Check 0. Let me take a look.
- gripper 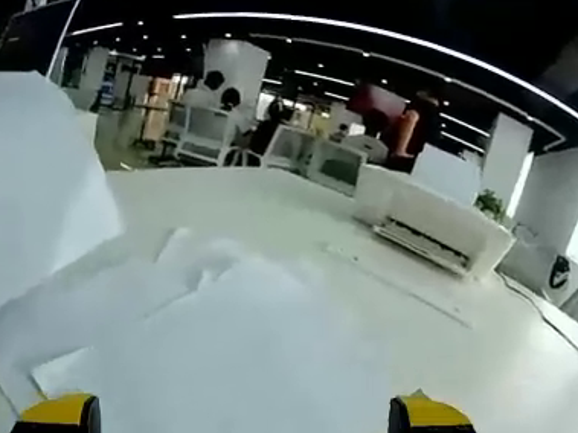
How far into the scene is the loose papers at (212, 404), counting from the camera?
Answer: 0.181 m
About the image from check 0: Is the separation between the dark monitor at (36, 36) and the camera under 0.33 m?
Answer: nope
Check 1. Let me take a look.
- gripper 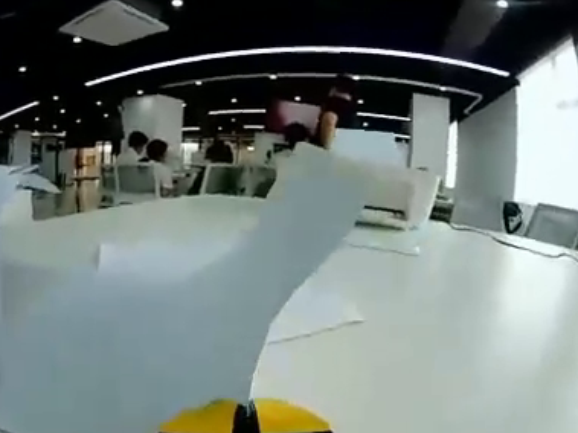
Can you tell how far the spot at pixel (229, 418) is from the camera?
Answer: 0.088 m
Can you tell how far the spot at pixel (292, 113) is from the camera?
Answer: 3.312 m
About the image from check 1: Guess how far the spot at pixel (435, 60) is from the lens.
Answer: 3.513 m
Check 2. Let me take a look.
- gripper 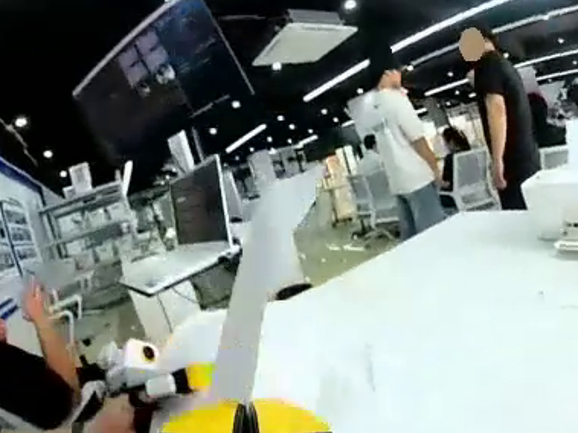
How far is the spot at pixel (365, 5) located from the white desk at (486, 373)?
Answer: 3.826 m
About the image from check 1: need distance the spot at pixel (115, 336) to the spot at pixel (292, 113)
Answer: 3.353 m
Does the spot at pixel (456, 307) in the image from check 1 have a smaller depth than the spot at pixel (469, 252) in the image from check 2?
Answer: yep
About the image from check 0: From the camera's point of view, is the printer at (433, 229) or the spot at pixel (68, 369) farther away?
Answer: the printer at (433, 229)
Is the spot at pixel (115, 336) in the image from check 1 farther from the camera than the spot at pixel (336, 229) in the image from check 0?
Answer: nope
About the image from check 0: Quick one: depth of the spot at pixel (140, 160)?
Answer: 3.981 m
